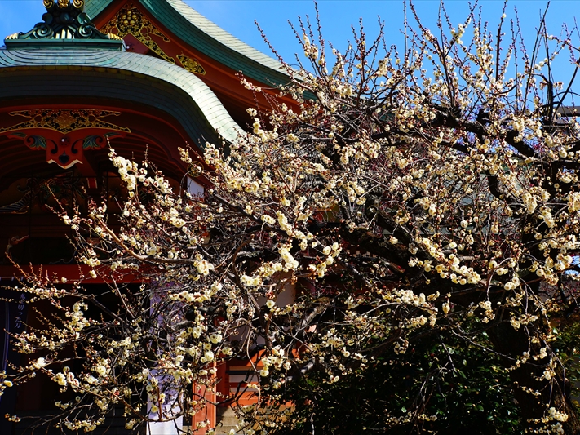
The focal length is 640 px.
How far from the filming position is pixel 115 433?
30.9ft

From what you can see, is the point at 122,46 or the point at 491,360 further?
the point at 122,46

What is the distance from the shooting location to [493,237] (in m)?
5.09

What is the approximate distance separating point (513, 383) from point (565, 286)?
111cm

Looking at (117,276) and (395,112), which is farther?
(117,276)

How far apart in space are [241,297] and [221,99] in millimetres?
5120

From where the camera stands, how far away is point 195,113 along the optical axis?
7.80 m

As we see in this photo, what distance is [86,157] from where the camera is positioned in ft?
31.1

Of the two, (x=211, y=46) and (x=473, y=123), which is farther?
(x=211, y=46)

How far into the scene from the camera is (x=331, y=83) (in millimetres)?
5405

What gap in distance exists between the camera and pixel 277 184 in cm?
461

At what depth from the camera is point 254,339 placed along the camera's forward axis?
5.98 metres

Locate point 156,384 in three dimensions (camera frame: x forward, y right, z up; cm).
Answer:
(477, -100, -125)

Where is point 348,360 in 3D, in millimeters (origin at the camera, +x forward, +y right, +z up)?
(5476, 505, -1227)

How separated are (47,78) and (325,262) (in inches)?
219

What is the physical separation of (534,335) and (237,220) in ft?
8.37

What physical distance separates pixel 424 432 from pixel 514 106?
2.91 meters

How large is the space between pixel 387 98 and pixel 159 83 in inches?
148

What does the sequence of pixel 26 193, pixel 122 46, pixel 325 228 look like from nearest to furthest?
pixel 325 228 < pixel 122 46 < pixel 26 193

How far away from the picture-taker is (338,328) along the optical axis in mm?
6523

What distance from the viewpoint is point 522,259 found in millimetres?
4672

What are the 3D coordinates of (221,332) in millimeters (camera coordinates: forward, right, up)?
(5371, -575, -966)

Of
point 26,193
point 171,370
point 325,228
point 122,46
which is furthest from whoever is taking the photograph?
point 26,193
